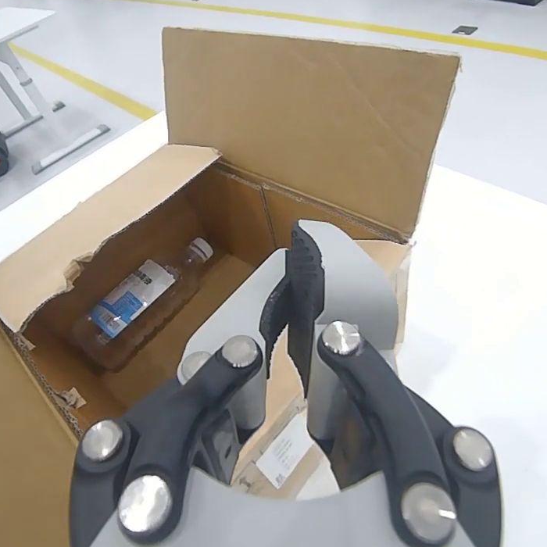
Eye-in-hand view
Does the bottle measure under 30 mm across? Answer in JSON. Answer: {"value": false}
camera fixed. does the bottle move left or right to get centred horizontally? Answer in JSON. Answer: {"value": "right"}
